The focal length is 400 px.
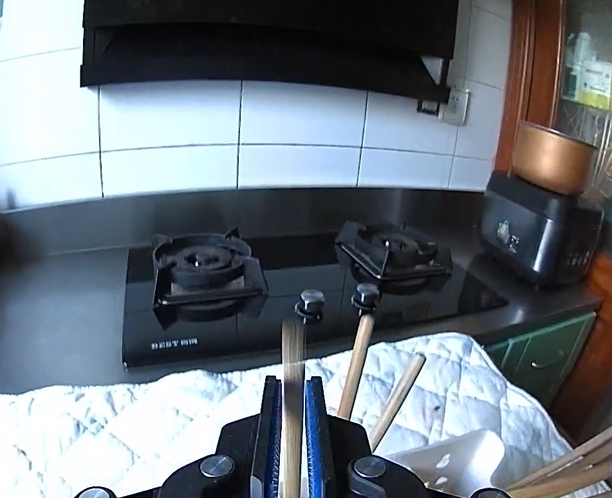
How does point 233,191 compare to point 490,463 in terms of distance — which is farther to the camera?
point 233,191

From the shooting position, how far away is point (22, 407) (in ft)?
1.195

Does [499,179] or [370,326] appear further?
[499,179]

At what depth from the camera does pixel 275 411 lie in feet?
0.334

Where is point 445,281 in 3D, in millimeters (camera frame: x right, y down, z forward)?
(305, 68, 834)

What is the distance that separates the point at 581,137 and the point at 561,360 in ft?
2.144

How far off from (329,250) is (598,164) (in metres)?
0.842

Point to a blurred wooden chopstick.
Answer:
(290, 439)

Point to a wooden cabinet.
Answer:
[605, 65]

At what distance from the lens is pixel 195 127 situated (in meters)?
0.866

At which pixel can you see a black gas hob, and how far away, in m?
[290, 284], 0.769 m

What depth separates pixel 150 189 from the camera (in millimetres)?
883

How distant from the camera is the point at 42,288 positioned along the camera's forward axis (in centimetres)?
66.4

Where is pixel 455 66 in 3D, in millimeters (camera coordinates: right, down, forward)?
(439, -548, 1030)

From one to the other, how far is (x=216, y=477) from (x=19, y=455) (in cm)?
41.0

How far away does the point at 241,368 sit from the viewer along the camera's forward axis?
529mm

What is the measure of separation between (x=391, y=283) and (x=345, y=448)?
2.447 ft

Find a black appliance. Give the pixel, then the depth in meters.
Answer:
(541, 245), 0.813 meters

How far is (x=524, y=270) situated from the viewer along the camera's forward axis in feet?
2.818

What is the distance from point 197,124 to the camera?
0.867 metres

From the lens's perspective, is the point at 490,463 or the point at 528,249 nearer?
the point at 490,463
